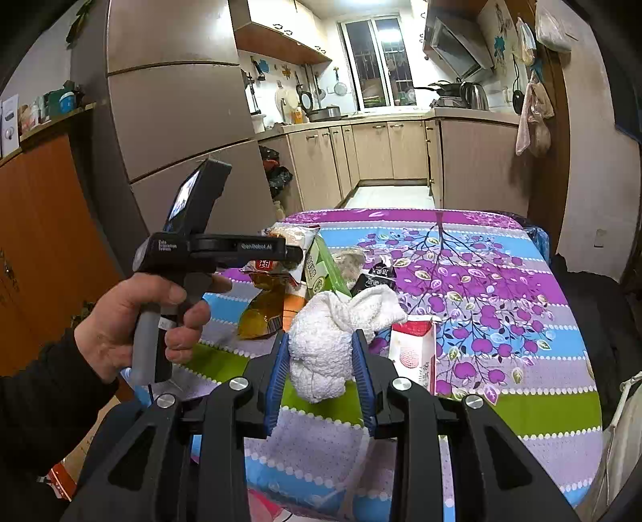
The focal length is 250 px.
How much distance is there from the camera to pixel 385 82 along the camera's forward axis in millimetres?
2321

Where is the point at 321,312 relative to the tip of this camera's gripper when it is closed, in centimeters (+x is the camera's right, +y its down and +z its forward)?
(0.0, -1.5, 1.1)

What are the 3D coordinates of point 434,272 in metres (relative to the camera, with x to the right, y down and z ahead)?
(0.169, -0.003, 0.338)

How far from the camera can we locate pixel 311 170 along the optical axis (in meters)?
1.536

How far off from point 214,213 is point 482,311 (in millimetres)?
782

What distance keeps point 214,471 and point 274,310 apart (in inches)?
9.74

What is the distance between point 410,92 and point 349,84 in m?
0.771

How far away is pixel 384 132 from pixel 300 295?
8.741 ft

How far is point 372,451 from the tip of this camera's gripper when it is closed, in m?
0.122

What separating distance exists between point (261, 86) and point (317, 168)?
1070mm

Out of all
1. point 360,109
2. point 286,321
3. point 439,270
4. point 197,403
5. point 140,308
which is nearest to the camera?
point 197,403

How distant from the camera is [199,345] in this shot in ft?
1.005

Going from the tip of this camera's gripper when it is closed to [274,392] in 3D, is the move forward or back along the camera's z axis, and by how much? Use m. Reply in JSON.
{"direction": "back", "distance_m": 0.048}

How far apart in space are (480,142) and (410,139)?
158.8 cm

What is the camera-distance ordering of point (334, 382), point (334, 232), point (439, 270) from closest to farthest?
point (334, 382) < point (439, 270) < point (334, 232)

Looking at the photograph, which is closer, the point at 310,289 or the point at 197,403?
the point at 197,403

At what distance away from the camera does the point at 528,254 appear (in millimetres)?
321

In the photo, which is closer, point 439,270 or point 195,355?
point 195,355

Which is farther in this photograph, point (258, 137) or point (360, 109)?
point (360, 109)

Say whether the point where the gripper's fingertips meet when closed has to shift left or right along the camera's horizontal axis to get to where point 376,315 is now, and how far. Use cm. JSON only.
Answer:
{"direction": "right", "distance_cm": 3.5}

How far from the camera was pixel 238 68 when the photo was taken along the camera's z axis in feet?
2.271

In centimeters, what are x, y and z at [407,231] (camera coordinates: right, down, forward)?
(17.1, -8.3, 45.8)

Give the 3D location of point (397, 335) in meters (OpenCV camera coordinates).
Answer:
(0.082, 0.065, 0.251)

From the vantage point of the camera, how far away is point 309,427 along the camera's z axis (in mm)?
192

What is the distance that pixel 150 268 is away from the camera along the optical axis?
6.61 inches

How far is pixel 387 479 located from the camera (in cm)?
13.8

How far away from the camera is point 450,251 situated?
0.375 m
